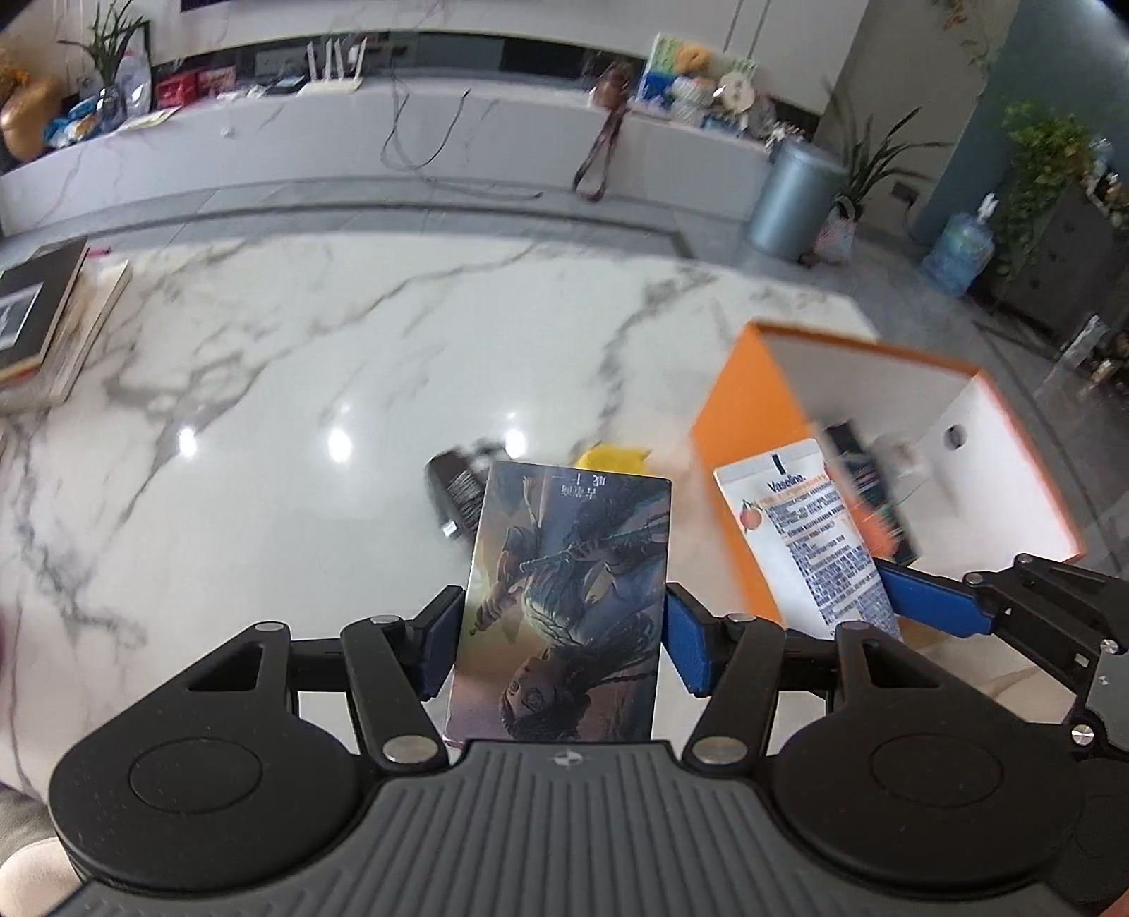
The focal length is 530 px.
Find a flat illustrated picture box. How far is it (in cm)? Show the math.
Location: (560, 606)
Edges: (466, 599), (662, 623)
Span in pixels = √((662 − 466)² + (623 − 599)²) = 197 px
Actual span ≈ 5.2 cm
Depth = focal length × actual span ÷ span in pixels = 530 × 5.2 ÷ 197 = 14.0 cm
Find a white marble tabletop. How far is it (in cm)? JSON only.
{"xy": [296, 394], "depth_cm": 36.8}
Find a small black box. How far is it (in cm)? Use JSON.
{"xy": [455, 497], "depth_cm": 32.0}
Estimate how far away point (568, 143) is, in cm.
145.3
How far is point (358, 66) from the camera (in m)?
1.243
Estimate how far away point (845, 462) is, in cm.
39.4
